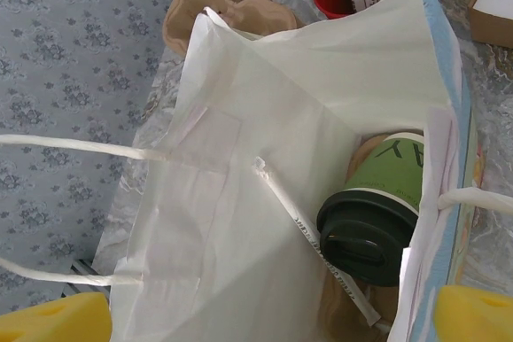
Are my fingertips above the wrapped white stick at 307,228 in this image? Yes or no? No.
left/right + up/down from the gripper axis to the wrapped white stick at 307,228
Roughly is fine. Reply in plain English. In the tool frame, pointing the fingers straight at the wrapped white stick at 307,228 calls for a shift of 3cm to the right and 8cm down.
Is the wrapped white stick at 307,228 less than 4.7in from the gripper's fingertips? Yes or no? No.
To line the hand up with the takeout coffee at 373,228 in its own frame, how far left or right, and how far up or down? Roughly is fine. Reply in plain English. To line the gripper up with the takeout coffee at 373,228 in its own frame, it should move 7cm to the right and 6cm down.
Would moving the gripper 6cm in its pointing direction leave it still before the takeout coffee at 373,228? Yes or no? Yes.
